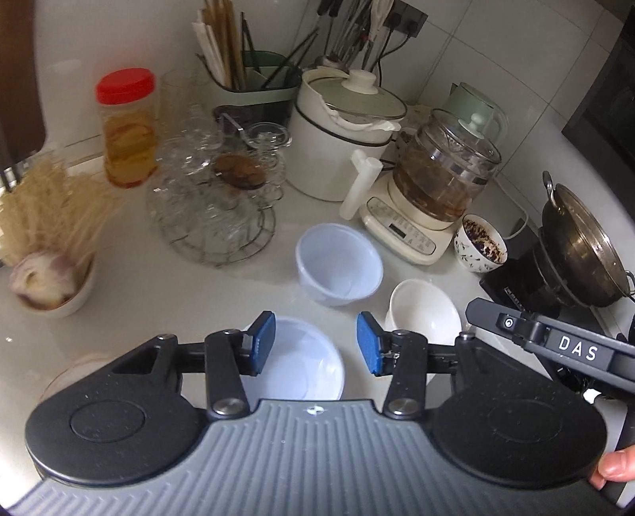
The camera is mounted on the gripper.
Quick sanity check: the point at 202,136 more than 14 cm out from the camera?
Yes.

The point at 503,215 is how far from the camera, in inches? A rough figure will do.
Depth: 29 in.

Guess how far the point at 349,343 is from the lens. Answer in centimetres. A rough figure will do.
Its depth is about 36 cm.

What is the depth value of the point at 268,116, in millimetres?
I'd estimate 482 mm.

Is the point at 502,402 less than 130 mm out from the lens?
Yes.

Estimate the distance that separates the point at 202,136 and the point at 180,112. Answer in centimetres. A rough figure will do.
About 14 cm apart.

